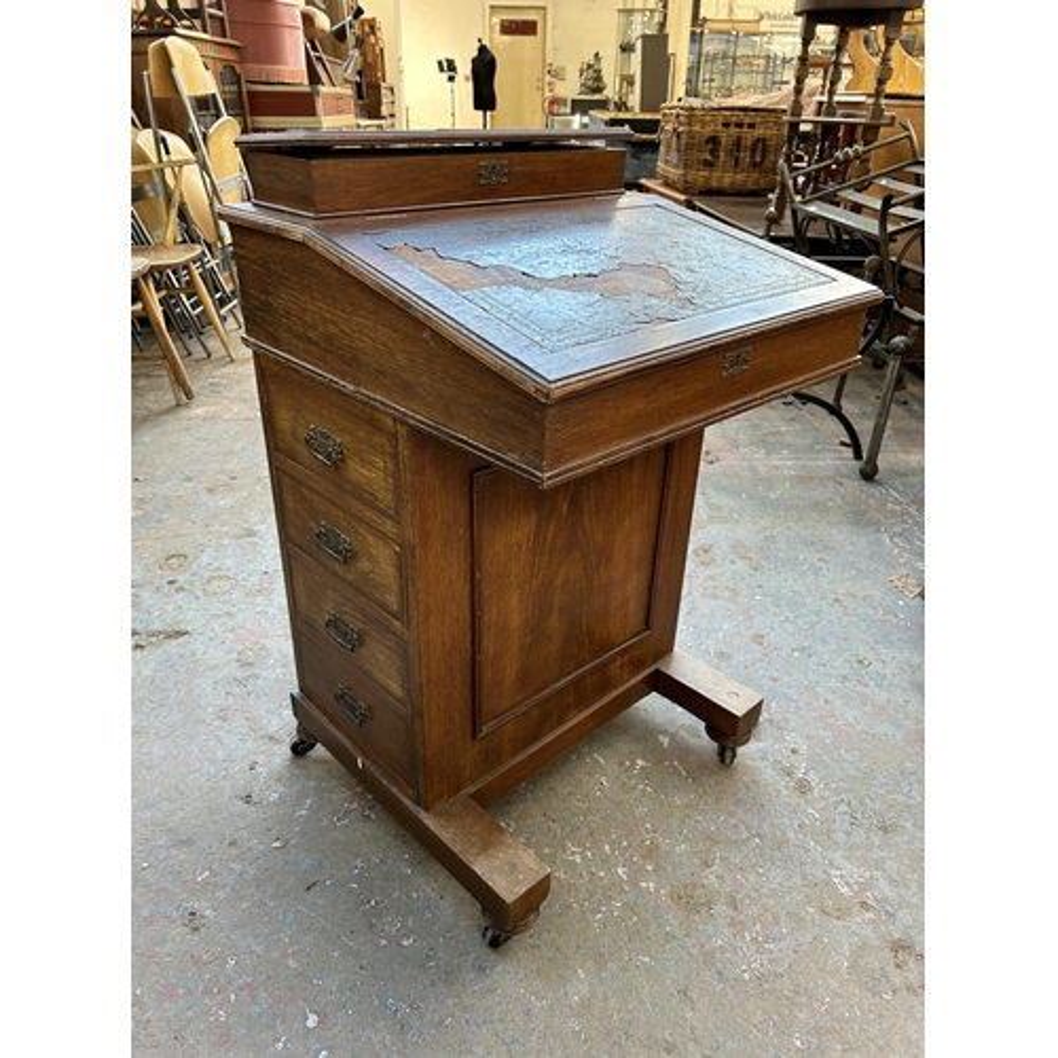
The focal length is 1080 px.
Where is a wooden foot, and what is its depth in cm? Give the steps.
Pixel: (449, 836)
Edges: (293, 701), (538, 910)
Size in pixels = √((538 − 293)² + (910 − 701)²) = 322 px
True size ≈ 42.0 cm
Depth = focal length × true size / size in pixels = 1080 × 42.0 / 322 = 140.9 cm
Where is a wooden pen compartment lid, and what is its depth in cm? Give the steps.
Pixel: (428, 168)
Edges: (250, 172), (623, 163)
Size in pixels = √((623 − 250)² + (172 − 163)²) = 373 px
True size ≈ 43.8 cm
Depth = focal length × true size / size in pixels = 1080 × 43.8 / 373 = 126.8 cm
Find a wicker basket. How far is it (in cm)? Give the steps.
Pixel: (720, 147)
Edges: (659, 147), (781, 147)
Size in pixels = 781 − 659 = 122 px
True size ≈ 43.5 cm
Depth = focal length × true size / size in pixels = 1080 × 43.5 / 122 = 385.1 cm
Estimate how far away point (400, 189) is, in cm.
125.2
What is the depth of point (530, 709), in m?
1.527
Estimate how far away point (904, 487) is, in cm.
261.3
